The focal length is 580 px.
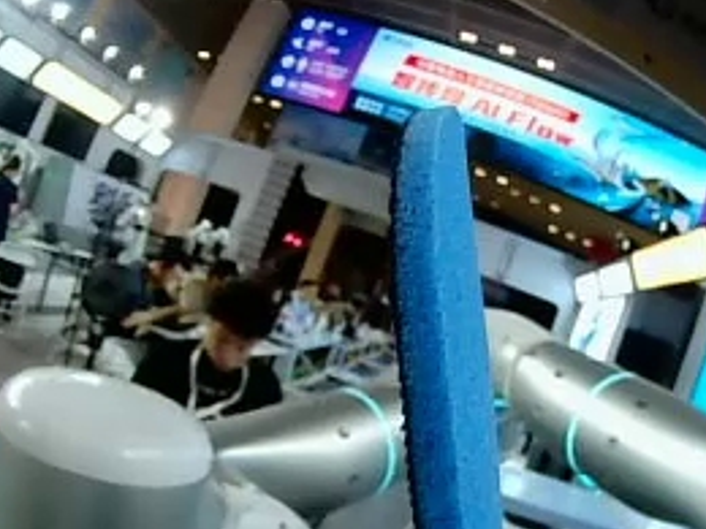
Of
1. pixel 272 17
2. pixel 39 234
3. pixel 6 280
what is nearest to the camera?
pixel 6 280

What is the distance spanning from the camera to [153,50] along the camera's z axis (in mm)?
7562

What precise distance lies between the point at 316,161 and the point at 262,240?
1.166 metres

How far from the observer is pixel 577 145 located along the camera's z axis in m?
6.127

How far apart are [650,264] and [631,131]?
1.601 metres

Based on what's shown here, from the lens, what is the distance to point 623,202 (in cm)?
598.2

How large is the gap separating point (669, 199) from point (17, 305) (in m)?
6.748

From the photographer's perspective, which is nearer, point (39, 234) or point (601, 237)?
point (39, 234)

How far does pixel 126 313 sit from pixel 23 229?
2.726 metres

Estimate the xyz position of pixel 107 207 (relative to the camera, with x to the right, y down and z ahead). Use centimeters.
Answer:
(-290.3, -75.3, 631.5)

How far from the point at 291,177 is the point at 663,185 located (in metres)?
4.378

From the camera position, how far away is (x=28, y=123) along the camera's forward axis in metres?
5.910

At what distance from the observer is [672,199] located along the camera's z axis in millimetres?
5777

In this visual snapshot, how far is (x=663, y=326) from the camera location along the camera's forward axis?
17.853 feet

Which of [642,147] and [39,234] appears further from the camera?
[642,147]

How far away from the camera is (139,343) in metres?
3.048

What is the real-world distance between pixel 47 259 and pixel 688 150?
6.807m

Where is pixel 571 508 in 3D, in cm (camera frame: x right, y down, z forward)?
(84.6, 96.5, 200.5)

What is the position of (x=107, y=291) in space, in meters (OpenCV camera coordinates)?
(-1.229, 0.085, 2.677)

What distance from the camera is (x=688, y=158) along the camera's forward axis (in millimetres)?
5726

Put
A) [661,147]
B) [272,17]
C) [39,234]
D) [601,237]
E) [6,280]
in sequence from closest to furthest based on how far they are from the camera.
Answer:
1. [6,280]
2. [39,234]
3. [661,147]
4. [601,237]
5. [272,17]

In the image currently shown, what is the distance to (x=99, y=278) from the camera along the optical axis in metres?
2.663
